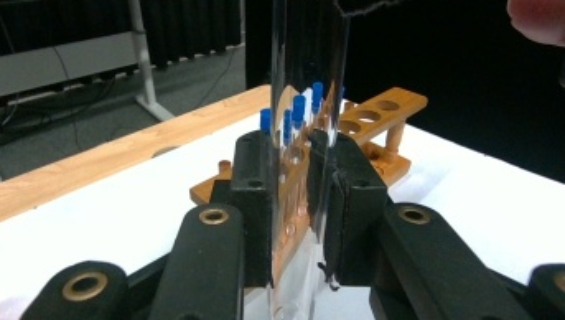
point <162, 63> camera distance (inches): 88
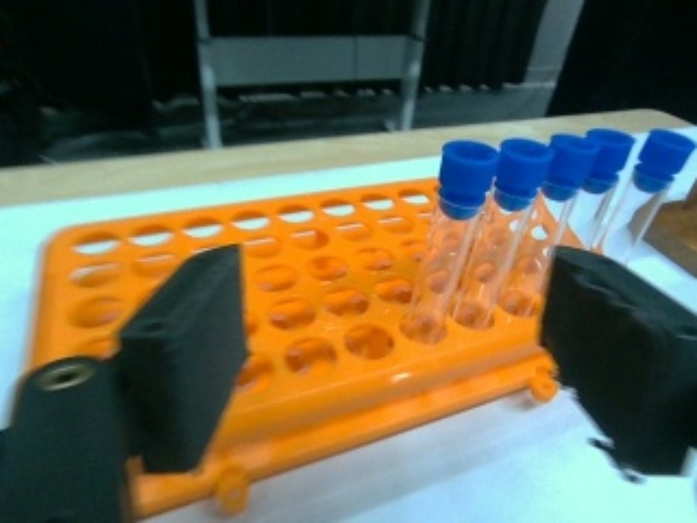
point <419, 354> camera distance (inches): 7
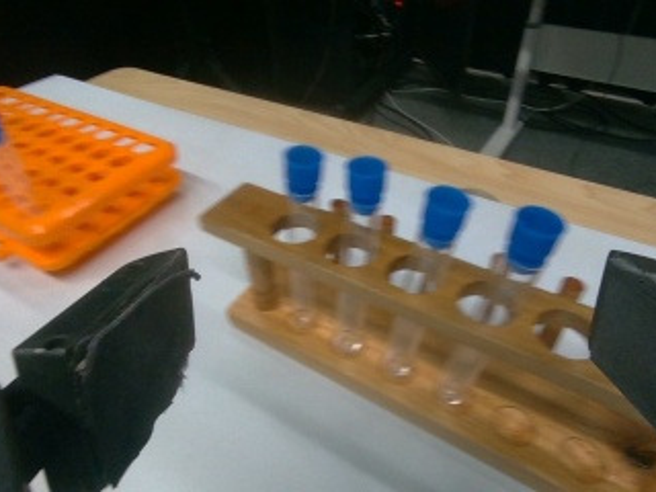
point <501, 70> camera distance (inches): 79
